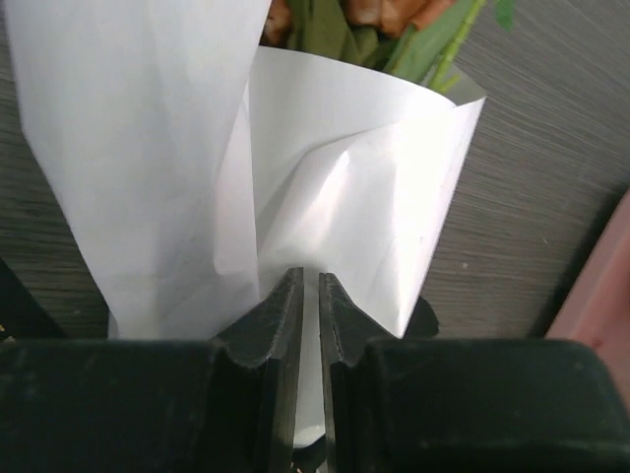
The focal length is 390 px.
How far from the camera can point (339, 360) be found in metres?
0.07

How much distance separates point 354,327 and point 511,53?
0.862ft

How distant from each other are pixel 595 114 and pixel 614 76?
1.91 inches

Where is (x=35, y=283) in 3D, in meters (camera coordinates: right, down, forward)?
(-0.101, 0.017, 0.137)

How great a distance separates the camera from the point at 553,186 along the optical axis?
0.30 m

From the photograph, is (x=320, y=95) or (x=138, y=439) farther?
(x=320, y=95)

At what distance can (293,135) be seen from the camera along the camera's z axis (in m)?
0.13

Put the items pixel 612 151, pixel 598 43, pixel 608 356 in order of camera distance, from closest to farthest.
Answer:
1. pixel 608 356
2. pixel 598 43
3. pixel 612 151

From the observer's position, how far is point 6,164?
5.15 inches

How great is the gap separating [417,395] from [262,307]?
7.6cm

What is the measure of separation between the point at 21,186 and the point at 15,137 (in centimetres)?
1.7

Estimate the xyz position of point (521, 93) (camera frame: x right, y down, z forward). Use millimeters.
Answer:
(148, -103, 275)

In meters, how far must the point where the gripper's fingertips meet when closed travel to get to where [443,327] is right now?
0.14

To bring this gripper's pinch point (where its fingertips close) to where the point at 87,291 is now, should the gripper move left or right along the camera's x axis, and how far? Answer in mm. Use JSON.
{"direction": "left", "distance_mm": 85}

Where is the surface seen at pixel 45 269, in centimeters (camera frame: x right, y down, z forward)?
(-9.8, 1.2, 13.9)

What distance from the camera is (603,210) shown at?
13.80 inches

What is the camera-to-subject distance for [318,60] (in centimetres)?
12.9

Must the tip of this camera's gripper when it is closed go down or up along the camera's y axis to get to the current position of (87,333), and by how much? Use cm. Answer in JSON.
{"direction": "down", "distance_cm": 1.9}

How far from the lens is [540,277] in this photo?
0.30 m

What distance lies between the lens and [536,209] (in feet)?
0.97

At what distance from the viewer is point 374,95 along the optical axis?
0.13 metres

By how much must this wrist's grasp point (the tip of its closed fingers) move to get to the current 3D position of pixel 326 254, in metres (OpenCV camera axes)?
(0.006, -0.011, -0.012)

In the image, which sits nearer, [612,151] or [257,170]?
[257,170]

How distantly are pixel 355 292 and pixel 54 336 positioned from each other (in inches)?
4.41

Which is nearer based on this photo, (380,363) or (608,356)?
(380,363)

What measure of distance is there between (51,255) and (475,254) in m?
0.24

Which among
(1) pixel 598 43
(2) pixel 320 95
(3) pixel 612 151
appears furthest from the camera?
(3) pixel 612 151
